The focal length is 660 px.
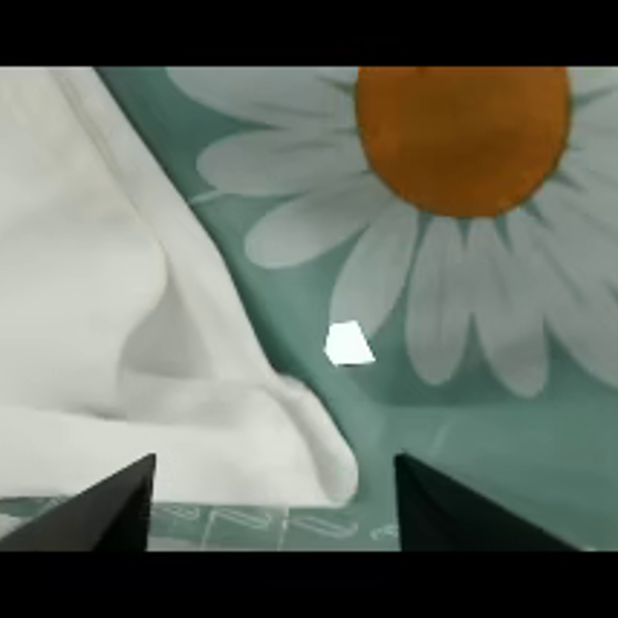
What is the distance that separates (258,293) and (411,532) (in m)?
0.079

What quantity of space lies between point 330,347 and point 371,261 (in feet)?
0.117

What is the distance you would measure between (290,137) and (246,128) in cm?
1.1

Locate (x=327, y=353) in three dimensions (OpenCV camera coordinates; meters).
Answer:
(0.005, 0.013, 0.194)

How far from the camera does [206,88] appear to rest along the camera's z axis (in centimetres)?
15.3

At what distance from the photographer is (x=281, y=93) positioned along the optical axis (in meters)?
0.147

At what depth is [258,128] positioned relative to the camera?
0.155 m

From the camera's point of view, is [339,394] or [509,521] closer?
[509,521]

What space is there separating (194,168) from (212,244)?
23 mm

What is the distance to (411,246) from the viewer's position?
0.159 metres

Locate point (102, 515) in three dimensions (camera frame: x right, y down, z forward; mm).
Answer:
(-46, 46, 144)

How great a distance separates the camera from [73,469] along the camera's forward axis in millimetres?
309

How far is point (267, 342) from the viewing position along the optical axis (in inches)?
7.91

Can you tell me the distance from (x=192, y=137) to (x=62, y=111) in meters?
0.038

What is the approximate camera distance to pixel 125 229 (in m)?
0.191

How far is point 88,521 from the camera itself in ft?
0.457

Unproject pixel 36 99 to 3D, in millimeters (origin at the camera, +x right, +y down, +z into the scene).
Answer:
(-72, -55, 174)

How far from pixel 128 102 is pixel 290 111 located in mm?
44

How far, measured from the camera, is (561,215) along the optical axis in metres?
0.139
